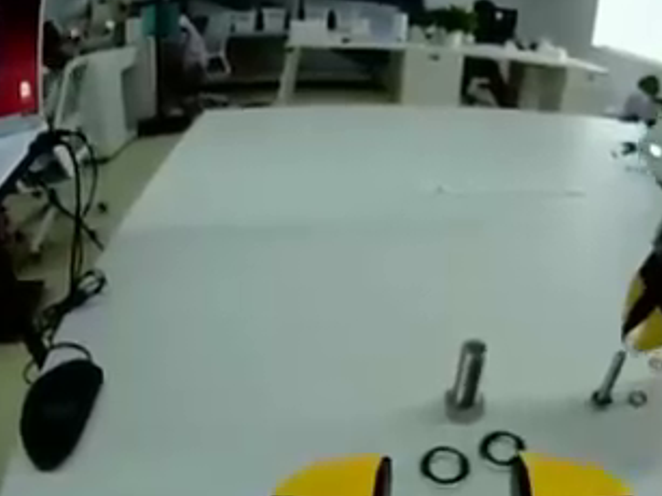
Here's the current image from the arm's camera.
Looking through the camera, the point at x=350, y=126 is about 1.041 meters away.
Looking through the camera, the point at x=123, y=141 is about 3.528 meters away.
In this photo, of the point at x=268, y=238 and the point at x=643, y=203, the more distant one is the point at x=643, y=203.
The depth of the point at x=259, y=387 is 0.372 meters.
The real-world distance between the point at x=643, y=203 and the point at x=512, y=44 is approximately 3.495 meters.
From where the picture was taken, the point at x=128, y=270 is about 0.533 meters away.
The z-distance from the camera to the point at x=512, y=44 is 3.547 meters.
